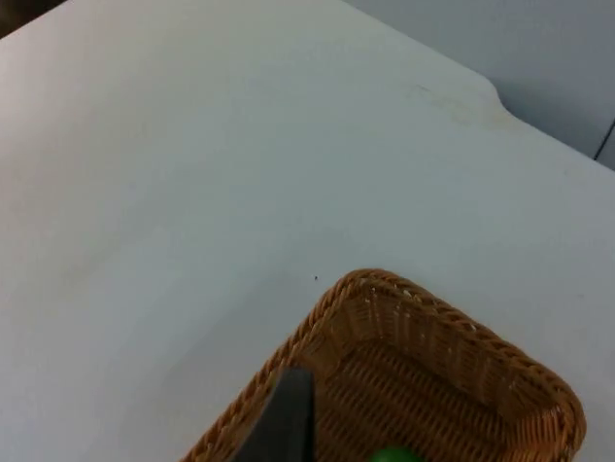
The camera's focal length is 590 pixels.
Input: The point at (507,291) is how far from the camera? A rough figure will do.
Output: approx. 20 in
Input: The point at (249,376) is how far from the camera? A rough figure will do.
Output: approx. 19 in
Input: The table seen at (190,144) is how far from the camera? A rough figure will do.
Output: approx. 24 in
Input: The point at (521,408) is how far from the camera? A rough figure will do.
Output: approx. 16 in
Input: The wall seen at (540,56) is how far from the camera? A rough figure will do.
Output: approx. 23 in
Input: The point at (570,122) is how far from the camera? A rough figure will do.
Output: approx. 24 in
